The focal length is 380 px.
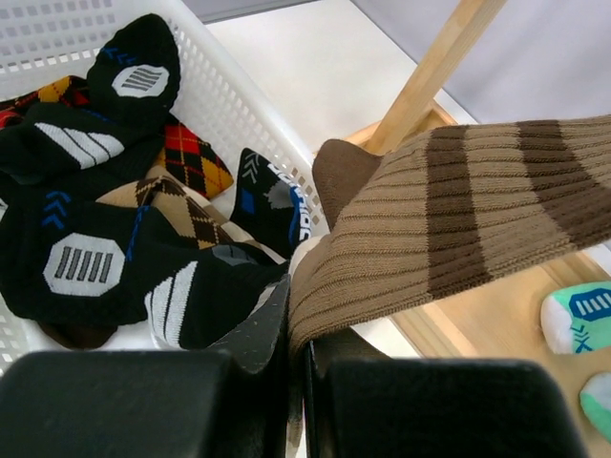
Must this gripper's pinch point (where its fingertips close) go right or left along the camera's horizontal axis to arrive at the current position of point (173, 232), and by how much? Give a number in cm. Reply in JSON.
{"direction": "left", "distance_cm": 8.6}

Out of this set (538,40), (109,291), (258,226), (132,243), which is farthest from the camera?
(538,40)

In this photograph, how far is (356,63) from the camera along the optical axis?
56.3cm

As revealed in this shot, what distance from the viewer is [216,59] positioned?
0.33 metres

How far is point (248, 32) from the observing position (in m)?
0.52

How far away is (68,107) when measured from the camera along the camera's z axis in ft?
1.05

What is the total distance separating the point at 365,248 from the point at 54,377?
5.9 cm

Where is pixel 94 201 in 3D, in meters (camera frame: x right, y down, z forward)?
(-0.157, -0.023, 0.276)

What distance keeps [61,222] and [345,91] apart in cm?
39.8

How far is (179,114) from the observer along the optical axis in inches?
15.05

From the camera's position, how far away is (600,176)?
0.236ft

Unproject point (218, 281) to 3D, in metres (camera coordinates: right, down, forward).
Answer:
(-0.050, 0.029, 0.215)

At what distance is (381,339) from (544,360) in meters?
0.19

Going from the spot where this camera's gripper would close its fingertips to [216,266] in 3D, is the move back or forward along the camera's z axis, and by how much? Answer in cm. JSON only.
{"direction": "forward", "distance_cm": 7.2}

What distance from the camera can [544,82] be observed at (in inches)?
20.33

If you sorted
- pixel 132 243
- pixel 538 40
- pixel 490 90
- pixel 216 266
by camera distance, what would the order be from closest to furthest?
pixel 216 266
pixel 132 243
pixel 538 40
pixel 490 90

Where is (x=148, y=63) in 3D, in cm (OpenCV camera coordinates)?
(-15.3, -16.5, 36.1)

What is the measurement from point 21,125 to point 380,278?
315 mm

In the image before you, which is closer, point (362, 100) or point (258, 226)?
point (258, 226)

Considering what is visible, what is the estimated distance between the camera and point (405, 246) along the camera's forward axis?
76 mm

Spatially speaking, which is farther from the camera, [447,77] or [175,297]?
[447,77]

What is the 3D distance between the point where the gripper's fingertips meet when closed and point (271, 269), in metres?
0.08

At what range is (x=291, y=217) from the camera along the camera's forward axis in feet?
1.01

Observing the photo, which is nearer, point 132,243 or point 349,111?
point 132,243

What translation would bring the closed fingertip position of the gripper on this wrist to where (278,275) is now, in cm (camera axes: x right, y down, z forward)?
(-1.2, 0.5, 7.3)

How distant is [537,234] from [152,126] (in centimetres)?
33.4
